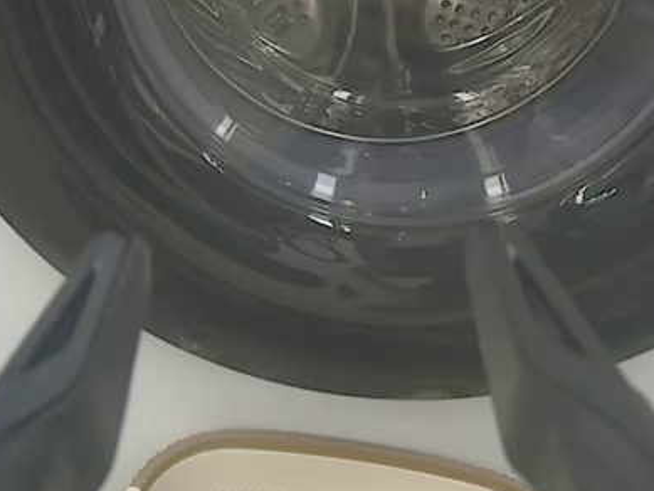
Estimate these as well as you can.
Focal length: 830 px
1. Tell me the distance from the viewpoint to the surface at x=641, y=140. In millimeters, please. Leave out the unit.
417
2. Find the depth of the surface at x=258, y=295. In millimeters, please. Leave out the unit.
459
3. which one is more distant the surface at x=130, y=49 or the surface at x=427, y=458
surface at x=427, y=458
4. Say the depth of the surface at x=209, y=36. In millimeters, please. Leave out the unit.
432
